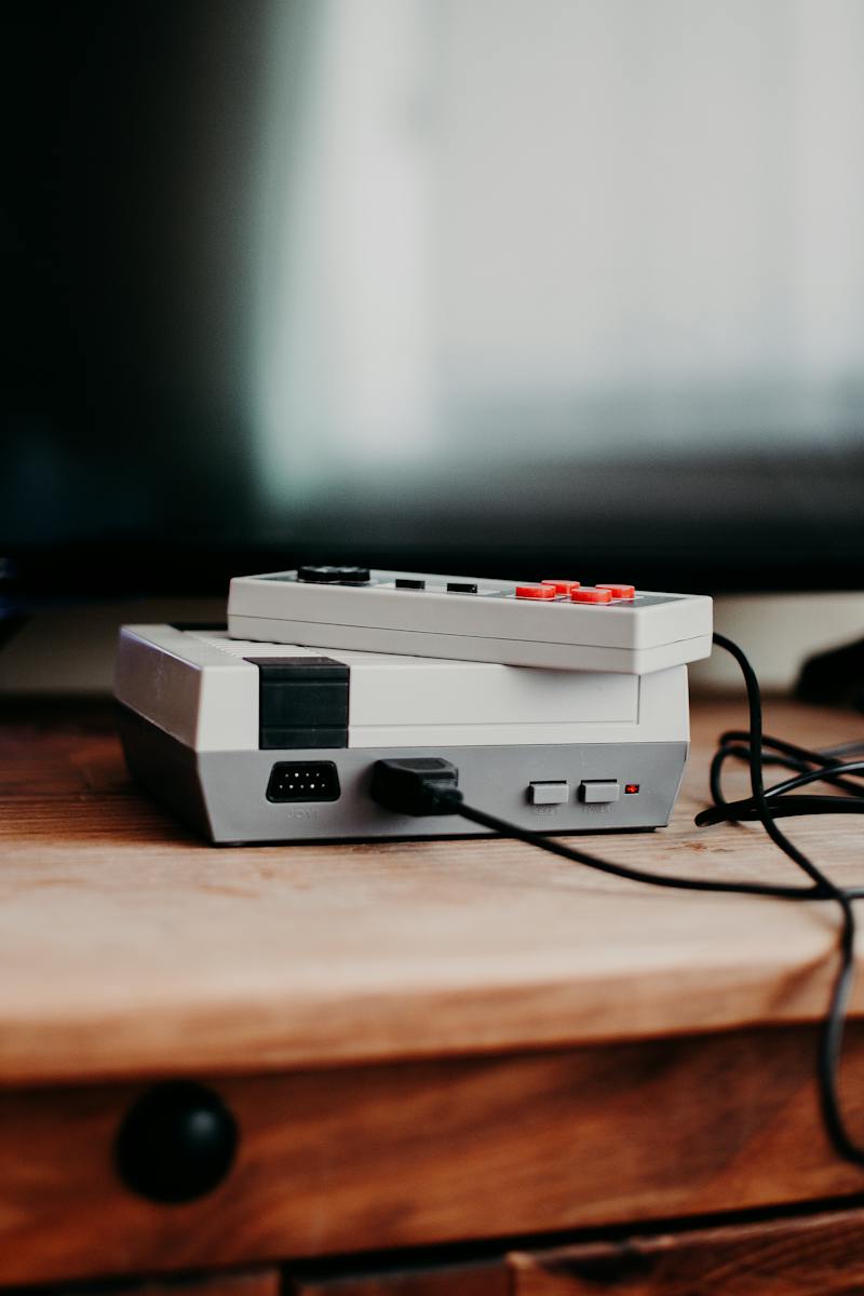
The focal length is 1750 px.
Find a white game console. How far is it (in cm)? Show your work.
Location: (375, 709)
Opposite edges: (121, 719), (686, 756)
Size in the image = sqrt((686 - 121)^2 + (756 - 719)^2) = 566 px
True size ≈ 15.7 cm
Distance from the camera = focal length * true size / size in the image = 1750 * 15.7 / 566 = 48.5 cm
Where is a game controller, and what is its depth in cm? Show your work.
Location: (473, 620)
Opposite edges: (228, 604), (710, 631)
Size in the image = sqrt((710 - 228)^2 + (631 - 604)^2) = 483 px
True size ≈ 13.8 cm
Distance from the camera = focal length * true size / size in the image = 1750 * 13.8 / 483 = 50.0 cm
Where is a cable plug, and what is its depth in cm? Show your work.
Location: (416, 785)
Opposite edges: (372, 782), (461, 793)
Size in the image = sqrt((461 - 372)^2 + (793 - 782)^2) = 90 px
True size ≈ 2.4 cm
Distance from the camera = focal length * true size / size in the image = 1750 * 2.4 / 90 = 46.7 cm
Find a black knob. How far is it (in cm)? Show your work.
Location: (176, 1142)
Opposite edges: (127, 1186), (221, 1102)
Size in the image = sqrt((221 - 127)^2 + (1186 - 1102)^2) = 126 px
True size ≈ 2.8 cm
Distance from the camera = focal length * true size / size in the image = 1750 * 2.8 / 126 = 38.9 cm
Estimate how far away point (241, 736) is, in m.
0.466
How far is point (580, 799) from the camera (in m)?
0.496
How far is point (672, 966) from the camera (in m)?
0.399
